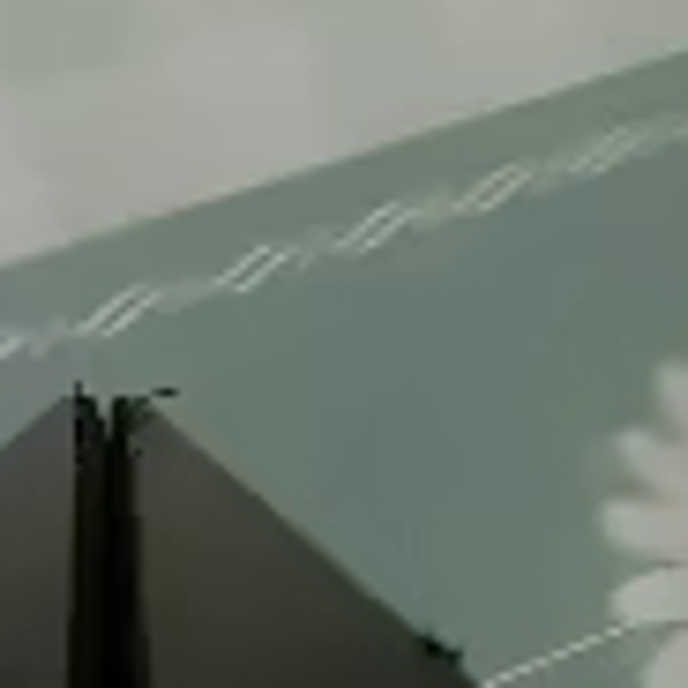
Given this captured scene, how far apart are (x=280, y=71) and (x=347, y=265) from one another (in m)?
0.049

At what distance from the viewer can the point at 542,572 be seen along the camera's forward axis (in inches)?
17.33

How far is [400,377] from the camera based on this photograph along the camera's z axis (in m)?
0.429

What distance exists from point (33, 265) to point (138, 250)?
0.081ft

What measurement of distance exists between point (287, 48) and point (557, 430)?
11.2cm

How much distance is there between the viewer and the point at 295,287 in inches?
16.53

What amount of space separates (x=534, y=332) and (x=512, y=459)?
0.031 metres

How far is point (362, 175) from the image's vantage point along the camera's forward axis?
42.8 cm

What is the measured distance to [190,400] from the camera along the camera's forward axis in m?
0.407

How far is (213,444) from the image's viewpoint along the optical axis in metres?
0.409

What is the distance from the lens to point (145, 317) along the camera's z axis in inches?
15.94

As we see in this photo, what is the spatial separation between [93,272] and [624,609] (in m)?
0.153

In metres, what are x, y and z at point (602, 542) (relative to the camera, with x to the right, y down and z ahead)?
(0.061, 0.047, 0.447)

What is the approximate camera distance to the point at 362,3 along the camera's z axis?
43.2 cm

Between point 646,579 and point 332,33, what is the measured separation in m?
0.152

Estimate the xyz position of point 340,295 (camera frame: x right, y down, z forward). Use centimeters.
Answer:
(-0.1, -1.1, 42.4)

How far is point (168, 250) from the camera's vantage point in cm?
40.8

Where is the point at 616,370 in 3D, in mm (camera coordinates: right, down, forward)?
(66, 6, 451)
